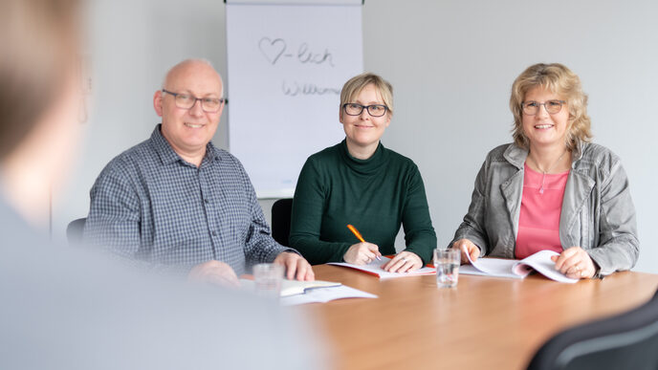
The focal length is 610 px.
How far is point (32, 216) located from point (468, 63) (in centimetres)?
413

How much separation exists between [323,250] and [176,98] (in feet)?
2.39

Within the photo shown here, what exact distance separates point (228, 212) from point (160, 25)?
2.43 metres

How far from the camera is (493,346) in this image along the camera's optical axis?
112 cm

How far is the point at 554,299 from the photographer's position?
1.52 meters

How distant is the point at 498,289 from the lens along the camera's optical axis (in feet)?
5.42

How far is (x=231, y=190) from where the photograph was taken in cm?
210

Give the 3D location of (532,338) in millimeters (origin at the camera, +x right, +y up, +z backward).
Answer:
(397, -301, -1185)

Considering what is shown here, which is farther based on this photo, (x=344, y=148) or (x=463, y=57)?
(x=463, y=57)

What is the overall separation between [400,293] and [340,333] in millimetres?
423

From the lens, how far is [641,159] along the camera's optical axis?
3752mm

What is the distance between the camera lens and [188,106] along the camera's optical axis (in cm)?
205

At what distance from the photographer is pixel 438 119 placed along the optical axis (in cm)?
423

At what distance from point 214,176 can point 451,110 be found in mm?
2526

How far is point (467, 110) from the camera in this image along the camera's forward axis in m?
4.17

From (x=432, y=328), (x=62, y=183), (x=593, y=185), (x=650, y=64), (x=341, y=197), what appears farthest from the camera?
(x=650, y=64)

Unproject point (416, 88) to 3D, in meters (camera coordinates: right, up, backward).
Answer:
(0.61, 0.68, -4.25)

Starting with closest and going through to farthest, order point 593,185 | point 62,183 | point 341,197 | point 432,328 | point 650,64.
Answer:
point 62,183
point 432,328
point 593,185
point 341,197
point 650,64

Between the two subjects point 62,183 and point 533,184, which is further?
point 533,184

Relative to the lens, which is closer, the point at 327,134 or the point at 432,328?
the point at 432,328

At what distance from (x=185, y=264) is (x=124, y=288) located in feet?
5.50

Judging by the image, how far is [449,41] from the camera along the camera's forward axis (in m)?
4.20

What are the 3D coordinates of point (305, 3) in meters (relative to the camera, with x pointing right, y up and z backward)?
(-0.15, 1.13, -3.77)
